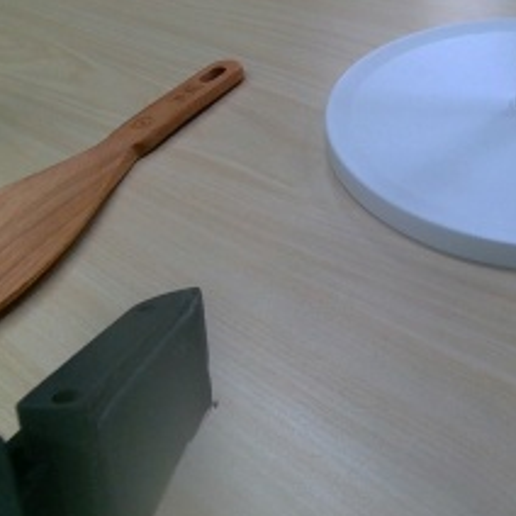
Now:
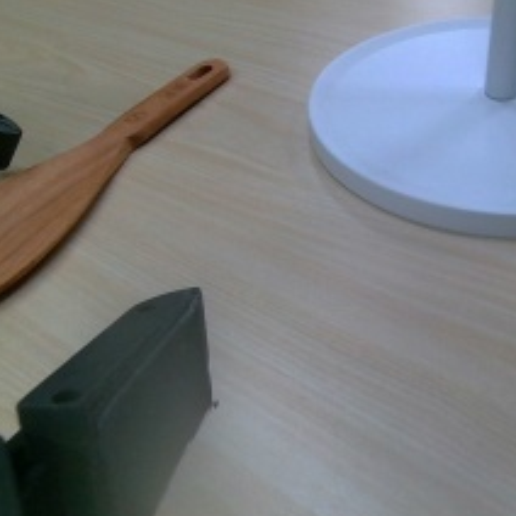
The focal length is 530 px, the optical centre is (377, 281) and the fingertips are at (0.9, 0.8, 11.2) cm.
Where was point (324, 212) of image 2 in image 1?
[339, 236]
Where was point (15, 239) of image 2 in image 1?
[8, 258]
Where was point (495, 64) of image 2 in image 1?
out of view
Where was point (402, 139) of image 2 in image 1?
[426, 156]
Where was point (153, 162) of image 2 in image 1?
[159, 173]
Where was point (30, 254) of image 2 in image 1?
[23, 274]
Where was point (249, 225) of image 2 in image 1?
[257, 247]
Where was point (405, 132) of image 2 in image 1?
[429, 148]
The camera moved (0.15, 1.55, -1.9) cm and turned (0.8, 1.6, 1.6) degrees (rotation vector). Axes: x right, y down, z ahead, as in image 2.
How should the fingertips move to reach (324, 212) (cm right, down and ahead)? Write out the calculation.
In image 1: (339, 236)
Lens distortion: small
Corrected for the turn = (339, 236) rotated by (-0.8, -1.6, -1.6) degrees = (323, 245)
Parallax in y = 245 - 212 = 33 px
Pixels from centre = 245 - 281 = -36 px
Depth = (focal length × move down - pixels from centre × move ahead) / parallax = (530 × 1.55 - (-36) × (-1.9)) / 33 = (821.5 - 68.4) / 33 = 753.1 / 33 = 22.8 cm
Right of the camera = (x - centre x) × depth / focal length = (324 - 377) × 22.8 / 530 = -2.3 cm
Down from the camera = (y - centre y) × depth / focal length = (212 - 281) × 22.8 / 530 = -3.0 cm
From the fingertips = (right, down, depth) - fingertips = (-2.3, -3.0, 22.8) - (0.9, 0.8, 11.2) = (-3.2, -3.8, 11.6) cm
Would the fingertips close on that exact spot? no
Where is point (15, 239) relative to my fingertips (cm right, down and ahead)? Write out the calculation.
In image 1: (8, 258)
Lens distortion: small
Corrected for the turn = (8, 258) rotated by (-0.8, -1.6, -1.6) degrees = (-15, 276)
Parallax in y = 276 - 239 = 37 px
Pixels from centre = 276 - 281 = -5 px
Depth = (focal length × move down - pixels from centre × move ahead) / parallax = (530 × 1.55 - (-5) × (-1.9)) / 37 = (821.5 - 9.5) / 37 = 812 / 37 = 21.9 cm
Right of the camera = (x - centre x) × depth / focal length = (15 - 377) × 21.9 / 530 = -15.0 cm
Down from the camera = (y - centre y) × depth / focal length = (239 - 281) × 21.9 / 530 = -1.7 cm
From the fingertips = (right, down, depth) - fingertips = (-15.0, -1.7, 21.9) - (0.9, 0.8, 11.2) = (-15.9, -2.5, 10.7) cm
Would the fingertips close on that exact spot? no
